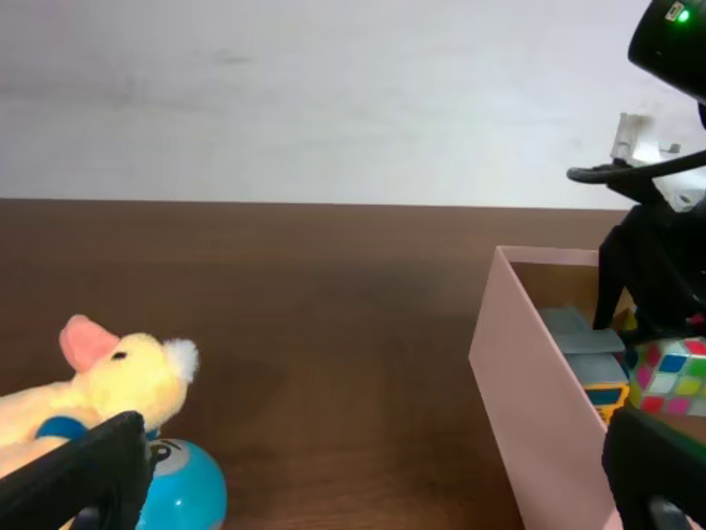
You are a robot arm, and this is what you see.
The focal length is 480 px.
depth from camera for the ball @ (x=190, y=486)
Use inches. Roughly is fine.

Approximately 9 in.

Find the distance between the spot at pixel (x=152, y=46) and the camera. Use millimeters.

It's 525 mm away.

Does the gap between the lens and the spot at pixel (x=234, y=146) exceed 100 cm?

No.

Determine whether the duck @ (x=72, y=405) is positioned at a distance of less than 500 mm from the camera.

Yes.

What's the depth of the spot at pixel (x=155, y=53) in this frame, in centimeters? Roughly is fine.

It's 53 cm away.

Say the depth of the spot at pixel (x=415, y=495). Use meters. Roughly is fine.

Around 0.28 m.

